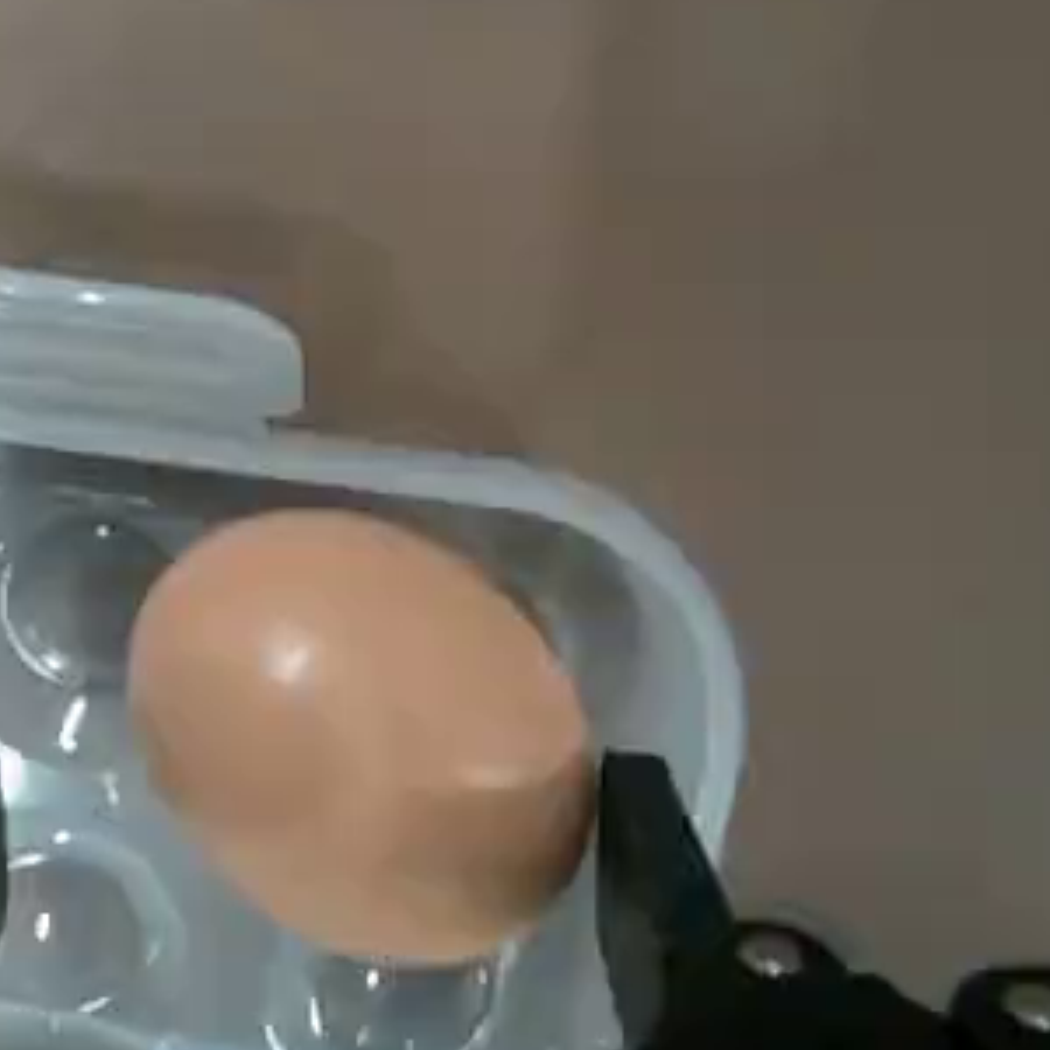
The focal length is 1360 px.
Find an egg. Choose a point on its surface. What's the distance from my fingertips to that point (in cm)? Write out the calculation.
Where the fingertips would meet: pixel (305, 799), depth ≈ 15.6 cm
Egg: pixel (358, 726), depth ≈ 13.0 cm
Forward = object depth - fingertip depth = 13.0 - 15.6 = -2.6 cm
Right of the fingertips ≈ 0.7 cm
Down from the fingertips ≈ -1.6 cm
Straight-line distance = √(forward² + right² + down²) = √((-2.6)² + 0.7² + (-1.6)²) = 3.1 cm
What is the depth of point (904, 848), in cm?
17.4
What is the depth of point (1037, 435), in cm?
16.5
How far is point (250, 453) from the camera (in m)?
0.154
